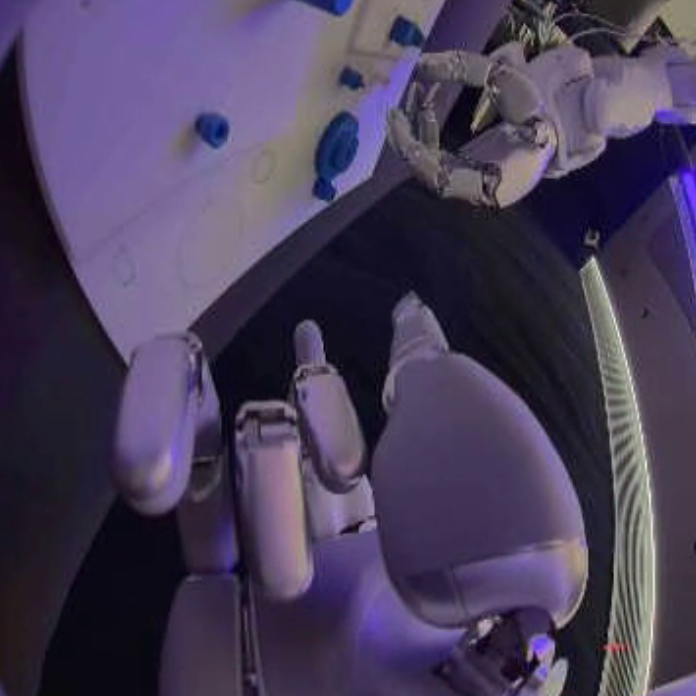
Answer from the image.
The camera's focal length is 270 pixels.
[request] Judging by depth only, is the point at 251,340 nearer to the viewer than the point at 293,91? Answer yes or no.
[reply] no
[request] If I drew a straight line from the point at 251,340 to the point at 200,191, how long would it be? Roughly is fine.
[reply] About 19 cm, straight-line.
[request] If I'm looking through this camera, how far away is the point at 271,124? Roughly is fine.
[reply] 16 cm, roughly.
